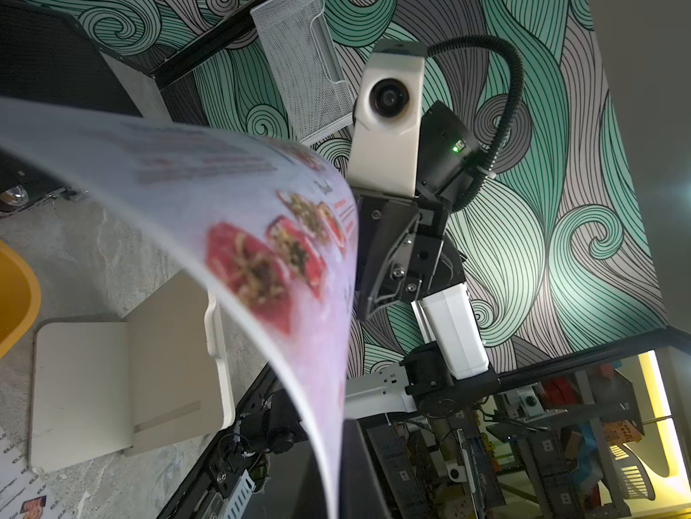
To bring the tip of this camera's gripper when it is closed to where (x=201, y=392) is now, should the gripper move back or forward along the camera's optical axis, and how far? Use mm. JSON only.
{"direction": "forward", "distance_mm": 197}

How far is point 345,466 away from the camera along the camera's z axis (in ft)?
0.219

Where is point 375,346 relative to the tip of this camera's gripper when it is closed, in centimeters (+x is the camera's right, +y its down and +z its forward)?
(8.6, 17.5, 71.2)

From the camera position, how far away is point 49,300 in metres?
0.335

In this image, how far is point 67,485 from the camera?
28.9 cm

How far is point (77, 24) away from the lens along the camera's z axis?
442 millimetres

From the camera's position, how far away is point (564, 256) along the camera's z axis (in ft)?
2.283

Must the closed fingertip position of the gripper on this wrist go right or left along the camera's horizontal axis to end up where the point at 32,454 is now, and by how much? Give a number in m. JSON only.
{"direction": "left", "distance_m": 0.305}

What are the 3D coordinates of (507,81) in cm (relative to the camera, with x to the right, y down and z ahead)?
(35.5, -36.5, 65.8)

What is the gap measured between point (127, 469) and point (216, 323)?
0.233m

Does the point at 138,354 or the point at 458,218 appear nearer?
the point at 138,354

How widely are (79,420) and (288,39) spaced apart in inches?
27.81

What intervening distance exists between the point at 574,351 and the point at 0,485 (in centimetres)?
100.8

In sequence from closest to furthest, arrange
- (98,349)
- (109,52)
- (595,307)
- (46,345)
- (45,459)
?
(45,459), (46,345), (98,349), (109,52), (595,307)

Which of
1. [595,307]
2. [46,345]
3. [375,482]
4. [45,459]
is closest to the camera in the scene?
[375,482]

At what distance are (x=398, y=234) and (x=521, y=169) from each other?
63.1 centimetres

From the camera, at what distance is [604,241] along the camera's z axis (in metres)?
0.682

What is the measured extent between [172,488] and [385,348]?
54.7 cm

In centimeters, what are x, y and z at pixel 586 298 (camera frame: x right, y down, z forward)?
(57.2, 8.8, 70.9)

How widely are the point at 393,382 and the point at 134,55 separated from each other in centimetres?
85.5

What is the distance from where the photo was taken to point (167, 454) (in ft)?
1.307

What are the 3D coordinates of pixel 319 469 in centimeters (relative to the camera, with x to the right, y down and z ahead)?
(-0.6, 4.1, 6.0)

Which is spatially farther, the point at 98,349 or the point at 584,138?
the point at 584,138

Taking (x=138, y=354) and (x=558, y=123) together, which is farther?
(x=558, y=123)

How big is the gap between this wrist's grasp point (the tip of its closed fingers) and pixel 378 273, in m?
0.101

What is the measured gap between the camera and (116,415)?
35.1cm

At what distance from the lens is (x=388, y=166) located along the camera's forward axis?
0.195 m
